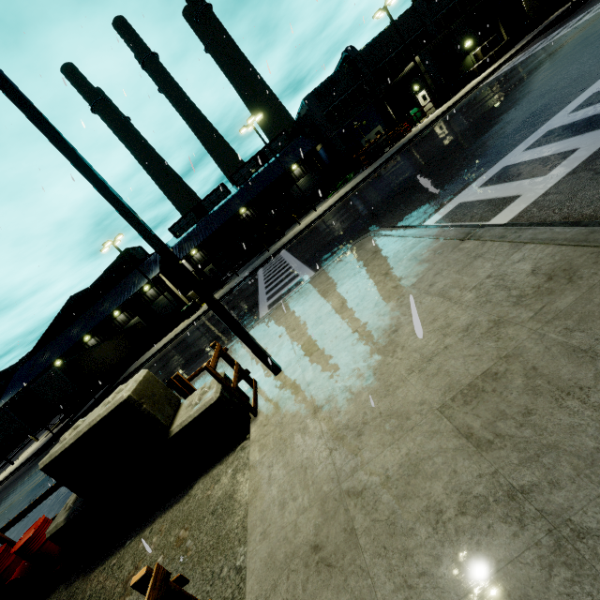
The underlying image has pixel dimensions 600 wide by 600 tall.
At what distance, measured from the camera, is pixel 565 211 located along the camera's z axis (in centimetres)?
457

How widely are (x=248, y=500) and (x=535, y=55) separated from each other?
86.3 feet

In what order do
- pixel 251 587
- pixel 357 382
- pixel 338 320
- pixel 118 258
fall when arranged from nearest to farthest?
pixel 251 587 < pixel 357 382 < pixel 338 320 < pixel 118 258

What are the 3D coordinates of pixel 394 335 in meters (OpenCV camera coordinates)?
(1.42, 0.53, 4.51)

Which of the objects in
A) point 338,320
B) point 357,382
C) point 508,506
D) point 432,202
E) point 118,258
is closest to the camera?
point 508,506

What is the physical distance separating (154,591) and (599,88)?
40.5 feet

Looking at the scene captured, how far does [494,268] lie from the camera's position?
418 cm

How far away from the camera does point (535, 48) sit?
20.1 meters

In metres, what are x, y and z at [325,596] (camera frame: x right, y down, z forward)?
(0.20, 2.33, 2.36)

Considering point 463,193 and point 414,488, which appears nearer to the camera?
point 414,488

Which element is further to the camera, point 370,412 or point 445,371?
point 370,412

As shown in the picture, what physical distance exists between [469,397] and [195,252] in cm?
4454

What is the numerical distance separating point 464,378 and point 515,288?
1.41m

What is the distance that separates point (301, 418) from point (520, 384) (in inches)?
110

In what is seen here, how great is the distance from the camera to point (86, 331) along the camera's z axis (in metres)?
32.6

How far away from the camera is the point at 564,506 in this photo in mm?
1869

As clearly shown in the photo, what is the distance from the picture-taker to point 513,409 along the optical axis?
2.53 meters

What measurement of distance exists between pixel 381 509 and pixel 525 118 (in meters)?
12.1

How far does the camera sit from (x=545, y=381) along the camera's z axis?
2541mm

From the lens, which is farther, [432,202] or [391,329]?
[432,202]

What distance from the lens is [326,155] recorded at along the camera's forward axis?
40.4 metres

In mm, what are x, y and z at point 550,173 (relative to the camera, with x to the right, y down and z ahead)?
(4810, -2418, 5754)

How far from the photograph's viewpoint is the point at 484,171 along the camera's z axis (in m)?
8.27
